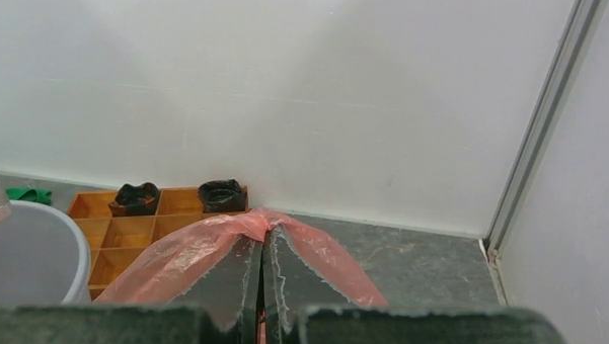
[INFO] distance camera to pixel column 5, row 291 (cm): 48.1
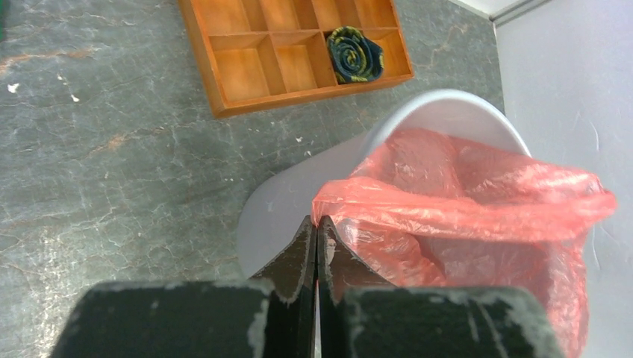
[INFO] distance camera to pixel column 172, row 191 (cm): 37.6
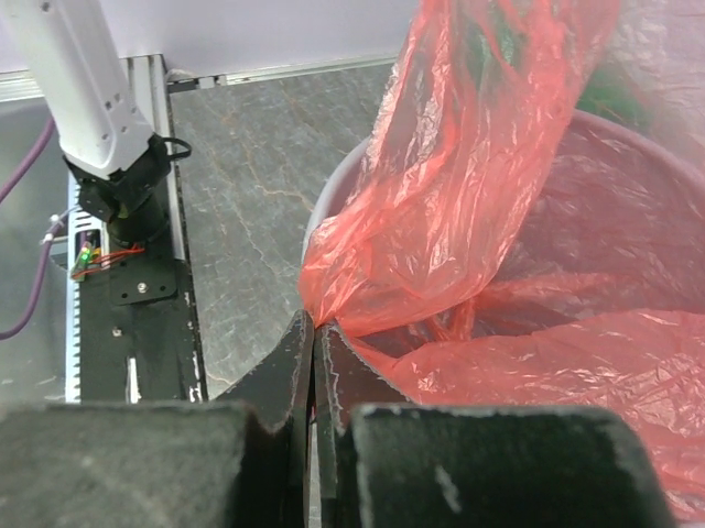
[INFO] distance camera to pixel column 451, row 25 (cm): 17.9
